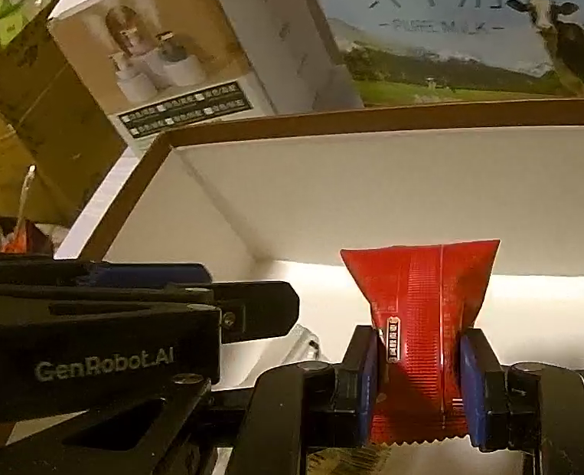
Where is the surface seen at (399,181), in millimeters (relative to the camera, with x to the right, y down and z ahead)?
(49, -26, 259)

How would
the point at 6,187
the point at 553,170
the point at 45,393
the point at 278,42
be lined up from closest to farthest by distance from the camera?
the point at 45,393 → the point at 553,170 → the point at 278,42 → the point at 6,187

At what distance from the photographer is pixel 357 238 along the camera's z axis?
1.022 feet

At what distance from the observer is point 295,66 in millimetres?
409

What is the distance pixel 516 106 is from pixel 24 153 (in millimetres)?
1016

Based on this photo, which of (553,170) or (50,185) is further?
(50,185)

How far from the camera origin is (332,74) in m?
0.466

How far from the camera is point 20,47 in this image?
3.244 ft

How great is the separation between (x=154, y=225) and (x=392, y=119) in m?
0.142

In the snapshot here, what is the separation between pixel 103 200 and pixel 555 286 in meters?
0.407

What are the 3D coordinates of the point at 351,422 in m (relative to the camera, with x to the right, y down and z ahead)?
(0.009, 0.032, 0.094)

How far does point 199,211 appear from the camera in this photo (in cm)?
33.2

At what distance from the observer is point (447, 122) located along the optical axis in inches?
8.75

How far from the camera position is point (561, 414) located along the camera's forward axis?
0.073 m

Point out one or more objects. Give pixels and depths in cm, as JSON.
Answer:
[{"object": "packet", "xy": [419, 326], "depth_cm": 13.6}]

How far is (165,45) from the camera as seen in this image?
35.1 cm

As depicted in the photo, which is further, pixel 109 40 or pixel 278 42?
pixel 278 42

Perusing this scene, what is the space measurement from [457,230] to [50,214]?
3.320 feet
